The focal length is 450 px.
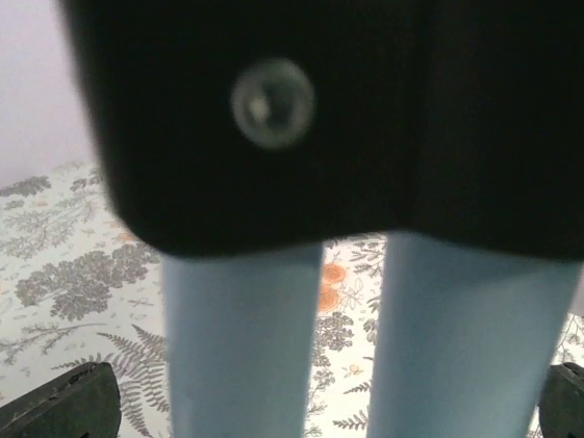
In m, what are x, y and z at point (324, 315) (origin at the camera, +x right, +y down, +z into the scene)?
(0.032, 0.094, 0.435)

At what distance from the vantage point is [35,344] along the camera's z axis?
0.377 meters

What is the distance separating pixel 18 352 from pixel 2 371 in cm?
1.9

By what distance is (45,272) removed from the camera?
0.447 metres

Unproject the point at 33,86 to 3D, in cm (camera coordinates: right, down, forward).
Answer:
(-29.9, -15.4, 54.4)

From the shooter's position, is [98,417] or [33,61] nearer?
[98,417]

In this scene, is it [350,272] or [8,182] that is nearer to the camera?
[350,272]

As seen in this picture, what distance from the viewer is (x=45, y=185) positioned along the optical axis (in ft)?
1.868

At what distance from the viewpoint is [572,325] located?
455mm

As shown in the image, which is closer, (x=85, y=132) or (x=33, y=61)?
(x=33, y=61)

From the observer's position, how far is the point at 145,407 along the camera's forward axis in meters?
0.340

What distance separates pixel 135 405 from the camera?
340 mm

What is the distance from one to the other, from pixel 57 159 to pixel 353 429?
1.649 ft

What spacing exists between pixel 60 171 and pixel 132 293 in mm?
259

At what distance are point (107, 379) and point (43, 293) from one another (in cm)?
37.9

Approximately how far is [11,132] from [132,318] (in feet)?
0.970

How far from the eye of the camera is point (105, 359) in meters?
0.371

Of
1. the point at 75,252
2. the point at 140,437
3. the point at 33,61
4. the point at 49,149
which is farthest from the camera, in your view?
the point at 49,149

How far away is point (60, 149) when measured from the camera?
0.606 meters

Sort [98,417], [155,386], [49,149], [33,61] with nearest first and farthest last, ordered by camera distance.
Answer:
[98,417] < [155,386] < [33,61] < [49,149]

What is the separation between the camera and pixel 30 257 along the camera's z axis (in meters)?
0.462

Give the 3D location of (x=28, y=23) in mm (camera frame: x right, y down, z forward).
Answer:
(-286, -213, 510)

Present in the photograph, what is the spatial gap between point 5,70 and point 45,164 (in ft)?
0.413
